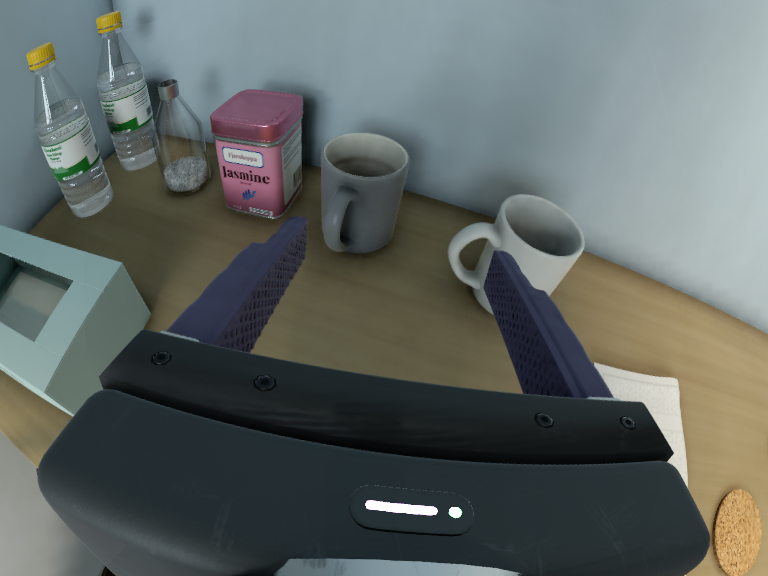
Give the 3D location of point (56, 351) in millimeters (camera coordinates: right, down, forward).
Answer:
(-229, 44, 195)

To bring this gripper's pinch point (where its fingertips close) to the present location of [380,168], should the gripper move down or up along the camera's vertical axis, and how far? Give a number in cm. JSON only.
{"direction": "up", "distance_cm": 10.3}

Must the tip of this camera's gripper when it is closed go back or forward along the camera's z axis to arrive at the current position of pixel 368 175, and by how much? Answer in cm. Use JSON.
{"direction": "forward", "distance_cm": 18.1}

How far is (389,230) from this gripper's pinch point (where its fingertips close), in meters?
0.17

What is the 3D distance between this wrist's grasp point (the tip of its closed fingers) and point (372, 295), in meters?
0.15

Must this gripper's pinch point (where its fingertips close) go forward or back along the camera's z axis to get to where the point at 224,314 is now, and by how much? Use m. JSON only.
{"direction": "back", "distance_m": 0.099}

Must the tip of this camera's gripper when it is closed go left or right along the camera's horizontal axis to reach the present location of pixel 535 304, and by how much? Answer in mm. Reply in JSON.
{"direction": "right", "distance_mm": 54}

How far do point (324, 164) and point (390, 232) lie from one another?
100 millimetres

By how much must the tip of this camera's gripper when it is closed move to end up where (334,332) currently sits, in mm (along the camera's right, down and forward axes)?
(-50, 57, 115)

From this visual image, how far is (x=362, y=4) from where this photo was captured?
298mm

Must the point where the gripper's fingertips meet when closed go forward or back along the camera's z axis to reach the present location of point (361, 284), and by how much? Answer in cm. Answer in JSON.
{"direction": "forward", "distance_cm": 15.1}

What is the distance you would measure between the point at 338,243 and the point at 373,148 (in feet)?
0.37

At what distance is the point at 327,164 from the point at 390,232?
10.0 centimetres

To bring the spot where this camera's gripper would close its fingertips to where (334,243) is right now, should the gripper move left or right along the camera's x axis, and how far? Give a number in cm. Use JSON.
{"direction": "left", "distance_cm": 5.0}

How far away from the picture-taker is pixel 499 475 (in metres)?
0.06

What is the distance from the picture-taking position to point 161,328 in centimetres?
29.9

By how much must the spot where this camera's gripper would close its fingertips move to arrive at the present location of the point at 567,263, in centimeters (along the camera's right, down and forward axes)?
(14.0, -0.1, 7.6)

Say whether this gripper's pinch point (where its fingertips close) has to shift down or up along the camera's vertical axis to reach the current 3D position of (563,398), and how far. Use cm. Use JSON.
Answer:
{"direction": "down", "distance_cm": 4.5}

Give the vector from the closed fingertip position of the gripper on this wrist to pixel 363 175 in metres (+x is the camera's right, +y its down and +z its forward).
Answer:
(-0.030, -0.099, 0.182)

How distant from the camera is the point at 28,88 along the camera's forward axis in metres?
0.27
